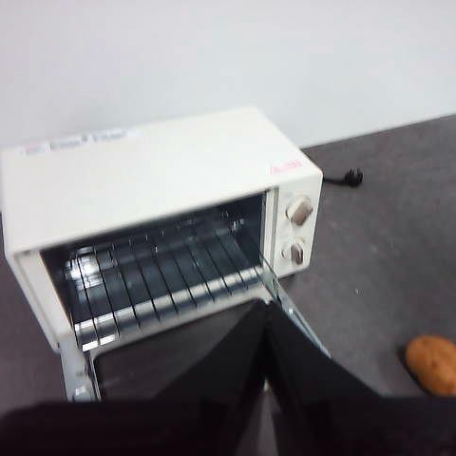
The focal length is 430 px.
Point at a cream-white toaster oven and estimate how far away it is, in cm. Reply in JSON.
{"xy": [100, 268], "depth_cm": 62.0}
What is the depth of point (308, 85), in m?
0.894
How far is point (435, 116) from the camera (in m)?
1.113
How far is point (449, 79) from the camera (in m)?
1.051
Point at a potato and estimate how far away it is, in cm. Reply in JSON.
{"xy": [444, 370], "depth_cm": 50.5}
